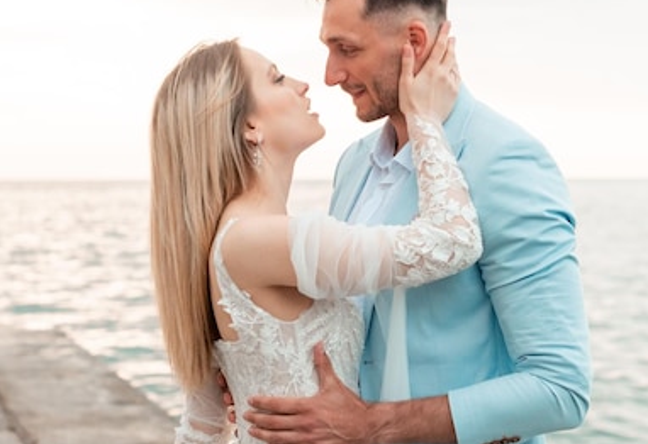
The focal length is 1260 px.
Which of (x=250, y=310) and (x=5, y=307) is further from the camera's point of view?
(x=5, y=307)

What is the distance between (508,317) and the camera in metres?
2.45

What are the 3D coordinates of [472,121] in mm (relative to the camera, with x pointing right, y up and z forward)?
(311, 212, 2637)

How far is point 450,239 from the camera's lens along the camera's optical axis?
2381 mm

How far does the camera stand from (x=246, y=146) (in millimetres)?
2591

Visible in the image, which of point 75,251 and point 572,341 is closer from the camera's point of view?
point 572,341

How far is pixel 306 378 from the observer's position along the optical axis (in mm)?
2549

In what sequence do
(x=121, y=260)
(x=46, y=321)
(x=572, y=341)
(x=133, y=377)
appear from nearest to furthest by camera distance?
(x=572, y=341), (x=133, y=377), (x=46, y=321), (x=121, y=260)

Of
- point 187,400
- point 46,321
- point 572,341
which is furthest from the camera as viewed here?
point 46,321

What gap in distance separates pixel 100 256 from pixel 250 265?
44230 mm

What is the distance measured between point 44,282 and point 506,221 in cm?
3251

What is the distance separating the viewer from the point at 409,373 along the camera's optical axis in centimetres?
254

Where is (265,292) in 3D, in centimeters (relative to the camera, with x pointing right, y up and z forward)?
(-12, -14, 253)

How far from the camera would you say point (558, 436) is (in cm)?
1545

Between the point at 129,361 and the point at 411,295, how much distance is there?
16158mm

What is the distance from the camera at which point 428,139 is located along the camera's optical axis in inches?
99.5

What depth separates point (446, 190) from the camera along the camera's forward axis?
2454 millimetres

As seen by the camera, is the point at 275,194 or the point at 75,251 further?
the point at 75,251

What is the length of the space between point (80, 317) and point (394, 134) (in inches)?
891

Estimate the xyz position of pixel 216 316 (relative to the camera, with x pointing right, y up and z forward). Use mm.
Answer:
(-224, -196, 2614)

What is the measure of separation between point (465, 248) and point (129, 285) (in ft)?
102

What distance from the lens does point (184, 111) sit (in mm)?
2529

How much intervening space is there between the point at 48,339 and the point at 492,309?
9664mm
